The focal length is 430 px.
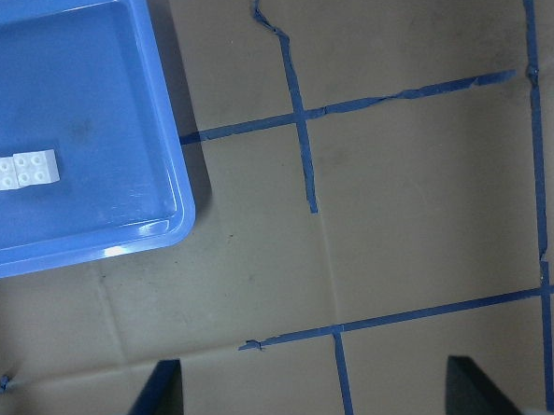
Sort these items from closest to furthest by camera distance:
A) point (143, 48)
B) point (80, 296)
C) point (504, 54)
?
point (143, 48)
point (504, 54)
point (80, 296)

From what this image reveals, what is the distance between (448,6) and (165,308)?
42.5 centimetres

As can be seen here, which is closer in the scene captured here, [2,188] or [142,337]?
[2,188]

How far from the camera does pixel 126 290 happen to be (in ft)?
1.566

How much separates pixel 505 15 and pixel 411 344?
35.7cm

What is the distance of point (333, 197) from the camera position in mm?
456

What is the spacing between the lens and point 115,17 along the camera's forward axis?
41.7 cm

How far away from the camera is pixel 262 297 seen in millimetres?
479

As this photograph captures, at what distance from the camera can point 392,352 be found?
494 millimetres

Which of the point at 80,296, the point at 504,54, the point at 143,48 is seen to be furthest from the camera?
the point at 80,296

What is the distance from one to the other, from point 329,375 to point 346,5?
397 mm

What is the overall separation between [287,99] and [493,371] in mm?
389

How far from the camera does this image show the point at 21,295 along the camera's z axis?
478 mm

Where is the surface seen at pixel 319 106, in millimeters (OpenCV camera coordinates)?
(42, -101, 436)

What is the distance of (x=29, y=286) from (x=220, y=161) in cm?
25.3

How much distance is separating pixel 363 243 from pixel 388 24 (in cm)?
22.1

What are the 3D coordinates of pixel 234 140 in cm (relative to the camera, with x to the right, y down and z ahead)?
(-4.4, -6.8, 44.3)

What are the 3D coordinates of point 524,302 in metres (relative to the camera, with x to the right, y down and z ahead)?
(0.277, 0.107, 0.482)

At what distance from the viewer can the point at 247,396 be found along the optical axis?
0.505 m

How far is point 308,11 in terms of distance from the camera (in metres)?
0.417

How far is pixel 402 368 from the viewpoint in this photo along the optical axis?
0.498 meters

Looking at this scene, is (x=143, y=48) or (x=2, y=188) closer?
(x=143, y=48)

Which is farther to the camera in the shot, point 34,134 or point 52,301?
point 52,301
